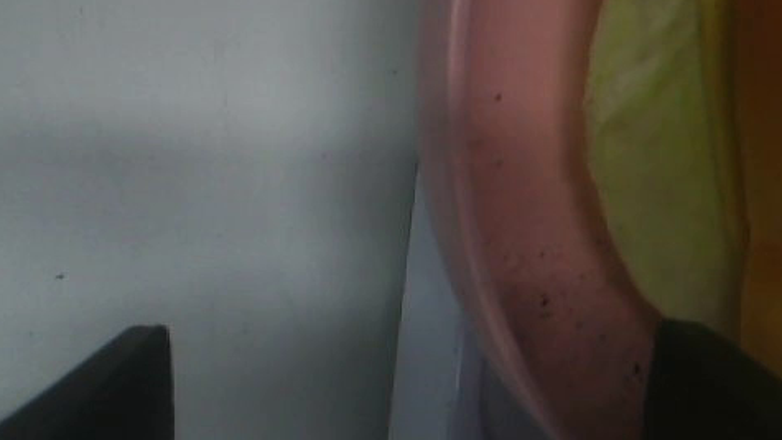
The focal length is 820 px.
the round pink plate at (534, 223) lateral offset from the fingertips	2.7 centimeters right
the round pink plate distance along gripper axis	5.5 centimeters
